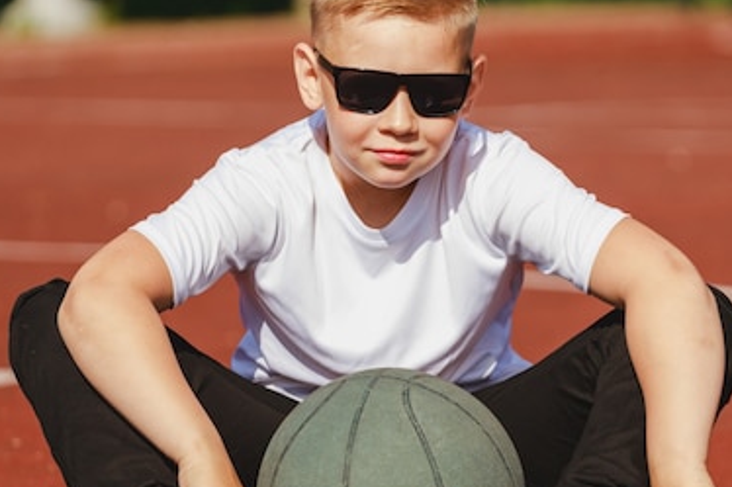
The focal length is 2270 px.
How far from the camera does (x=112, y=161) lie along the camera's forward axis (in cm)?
1574

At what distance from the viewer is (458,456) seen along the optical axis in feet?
15.0

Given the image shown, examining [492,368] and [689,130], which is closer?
[492,368]

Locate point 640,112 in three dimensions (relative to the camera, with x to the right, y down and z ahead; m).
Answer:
(2.35, -1.12, 19.33)

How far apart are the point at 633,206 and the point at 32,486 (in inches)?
276

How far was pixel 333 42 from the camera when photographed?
194 inches

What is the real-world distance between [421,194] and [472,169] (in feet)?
0.42

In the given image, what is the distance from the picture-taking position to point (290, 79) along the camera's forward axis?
22778mm

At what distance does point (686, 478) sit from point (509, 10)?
28.5 m

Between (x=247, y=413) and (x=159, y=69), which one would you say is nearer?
(x=247, y=413)

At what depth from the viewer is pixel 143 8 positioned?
3245cm

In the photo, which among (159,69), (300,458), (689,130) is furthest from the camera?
(159,69)

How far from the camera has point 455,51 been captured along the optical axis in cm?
487

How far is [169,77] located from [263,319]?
18.4m

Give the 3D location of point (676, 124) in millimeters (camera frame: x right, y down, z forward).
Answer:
(2515, -968, 18371)

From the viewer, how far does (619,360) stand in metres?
4.83

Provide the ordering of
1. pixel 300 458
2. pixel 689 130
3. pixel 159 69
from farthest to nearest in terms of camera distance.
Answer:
pixel 159 69, pixel 689 130, pixel 300 458

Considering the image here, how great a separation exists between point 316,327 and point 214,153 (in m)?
11.0

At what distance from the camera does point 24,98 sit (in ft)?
68.8

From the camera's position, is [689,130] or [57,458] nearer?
[57,458]

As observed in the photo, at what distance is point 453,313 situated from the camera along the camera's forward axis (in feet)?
16.6

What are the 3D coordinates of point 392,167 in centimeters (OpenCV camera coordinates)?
(6, -16, 490)

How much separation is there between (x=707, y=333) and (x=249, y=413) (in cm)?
103
